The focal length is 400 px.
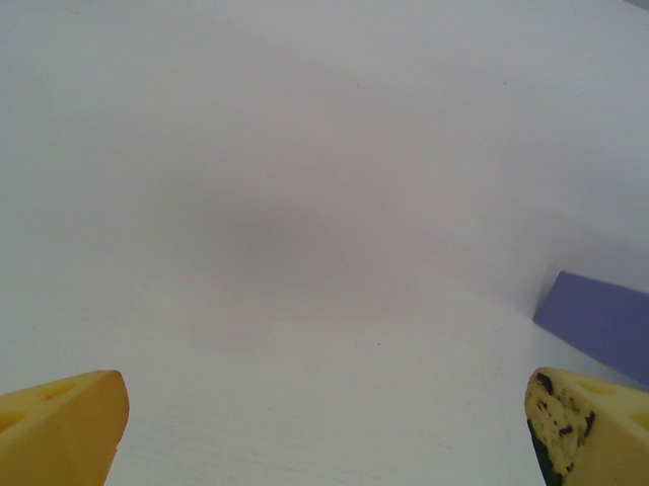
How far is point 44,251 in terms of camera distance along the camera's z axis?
8.50 inches

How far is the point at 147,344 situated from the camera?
0.695 feet

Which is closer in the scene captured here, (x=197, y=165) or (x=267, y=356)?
(x=267, y=356)

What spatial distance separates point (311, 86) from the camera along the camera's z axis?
288mm

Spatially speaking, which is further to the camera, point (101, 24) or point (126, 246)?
point (101, 24)

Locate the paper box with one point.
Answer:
(598, 320)

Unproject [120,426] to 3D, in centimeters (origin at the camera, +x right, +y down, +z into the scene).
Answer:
(-4.7, 4.3, 9.2)

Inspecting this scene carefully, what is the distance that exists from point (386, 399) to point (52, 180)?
232mm

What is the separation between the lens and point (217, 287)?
22.9 centimetres

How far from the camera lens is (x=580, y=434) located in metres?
0.075

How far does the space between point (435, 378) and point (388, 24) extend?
0.274 m

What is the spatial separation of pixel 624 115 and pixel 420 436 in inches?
12.99

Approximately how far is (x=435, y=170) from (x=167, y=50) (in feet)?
0.675

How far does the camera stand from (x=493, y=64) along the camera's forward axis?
33.4 cm

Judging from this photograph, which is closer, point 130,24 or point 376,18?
point 130,24

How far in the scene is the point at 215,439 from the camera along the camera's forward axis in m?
0.204

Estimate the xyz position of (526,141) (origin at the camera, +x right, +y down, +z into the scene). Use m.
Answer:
(0.164, -0.081, 0.314)

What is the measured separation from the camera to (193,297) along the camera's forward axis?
0.225 m
